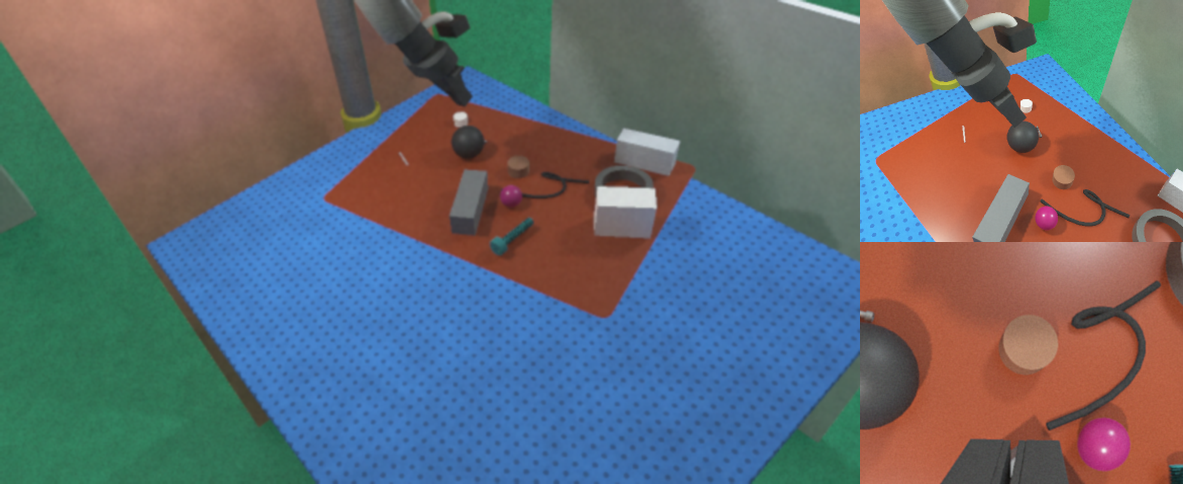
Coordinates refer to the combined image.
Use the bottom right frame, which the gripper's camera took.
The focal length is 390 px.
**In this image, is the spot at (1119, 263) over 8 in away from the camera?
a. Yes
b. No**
a.

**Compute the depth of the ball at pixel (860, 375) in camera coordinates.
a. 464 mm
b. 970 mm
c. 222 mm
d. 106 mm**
c.

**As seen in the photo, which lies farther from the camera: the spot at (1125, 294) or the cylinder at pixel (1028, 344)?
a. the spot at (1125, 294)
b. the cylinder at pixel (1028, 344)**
a.

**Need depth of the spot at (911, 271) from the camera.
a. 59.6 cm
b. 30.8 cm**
b.

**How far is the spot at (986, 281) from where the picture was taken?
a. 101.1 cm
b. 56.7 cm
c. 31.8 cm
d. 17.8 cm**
c.

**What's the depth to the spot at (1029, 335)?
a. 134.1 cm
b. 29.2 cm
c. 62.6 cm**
b.

